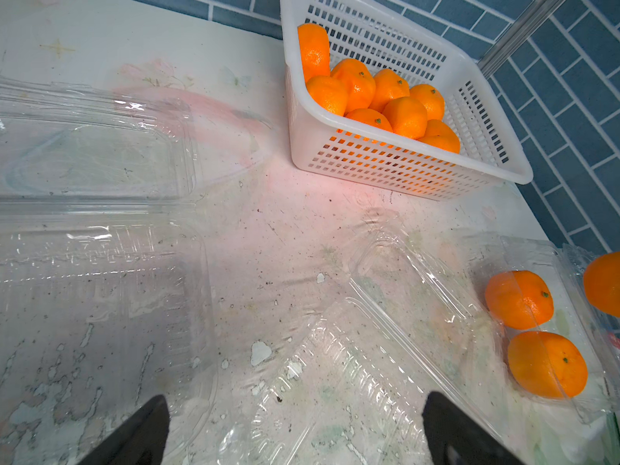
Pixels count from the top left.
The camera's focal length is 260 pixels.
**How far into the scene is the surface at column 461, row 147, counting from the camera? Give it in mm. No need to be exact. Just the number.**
445

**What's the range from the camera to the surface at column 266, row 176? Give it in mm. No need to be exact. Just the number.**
319

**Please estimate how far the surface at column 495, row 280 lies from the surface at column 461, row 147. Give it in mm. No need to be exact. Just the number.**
205

